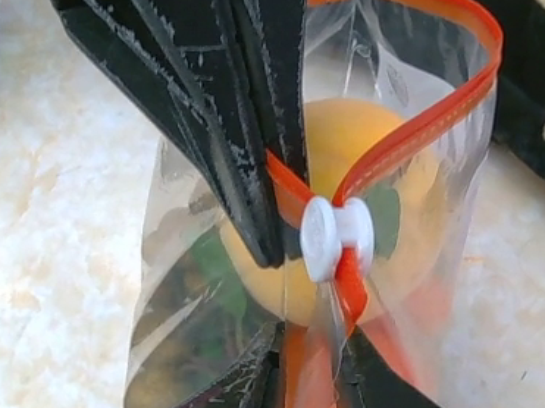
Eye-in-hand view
> Would you say the spot at pixel <59, 35> sits under 22 centimeters away from the camera? Reply YES or NO.
NO
> What's the spatial distance between the spot at pixel <122, 269> and the spot at pixel <523, 125>?
31 centimeters
> Tell me how far it is between the spot at pixel <59, 35> and the spot at pixel <285, 206>.
47 centimeters
